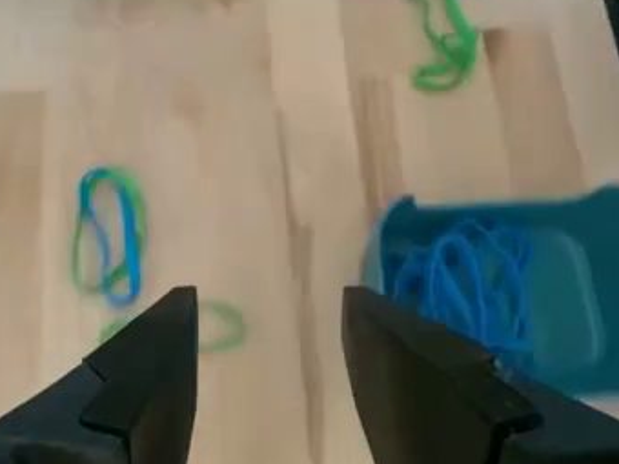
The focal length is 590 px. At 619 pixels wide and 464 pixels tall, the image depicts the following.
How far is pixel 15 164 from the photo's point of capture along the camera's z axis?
31.9 centimetres

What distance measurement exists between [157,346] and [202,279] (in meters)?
0.25

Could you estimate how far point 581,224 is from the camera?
358mm

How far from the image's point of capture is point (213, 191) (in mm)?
339

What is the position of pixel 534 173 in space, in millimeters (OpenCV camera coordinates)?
(135, -36, 385)

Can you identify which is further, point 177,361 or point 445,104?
point 445,104

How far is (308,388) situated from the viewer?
0.32 metres

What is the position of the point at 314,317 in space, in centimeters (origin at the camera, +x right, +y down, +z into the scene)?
(0.1, 4.7, 33.3)

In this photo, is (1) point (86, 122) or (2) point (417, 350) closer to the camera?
(2) point (417, 350)

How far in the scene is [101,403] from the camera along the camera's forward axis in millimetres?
62

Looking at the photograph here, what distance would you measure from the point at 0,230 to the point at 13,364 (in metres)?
0.07

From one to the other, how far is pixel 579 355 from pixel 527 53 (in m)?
0.19

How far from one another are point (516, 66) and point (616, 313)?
0.16 meters

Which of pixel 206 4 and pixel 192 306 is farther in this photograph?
pixel 206 4

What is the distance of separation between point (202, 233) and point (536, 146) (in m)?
0.21

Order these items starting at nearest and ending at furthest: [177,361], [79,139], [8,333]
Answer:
[177,361], [8,333], [79,139]

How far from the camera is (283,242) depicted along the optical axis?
34.0 centimetres

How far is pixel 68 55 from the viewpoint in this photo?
34.2 cm

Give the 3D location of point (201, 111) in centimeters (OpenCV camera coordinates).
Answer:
(-6.6, -7.3, 35.0)

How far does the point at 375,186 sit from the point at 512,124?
100 mm

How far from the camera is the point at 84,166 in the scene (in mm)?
327

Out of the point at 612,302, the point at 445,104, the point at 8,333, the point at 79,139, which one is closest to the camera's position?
the point at 8,333

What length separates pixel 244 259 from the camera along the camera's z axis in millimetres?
333
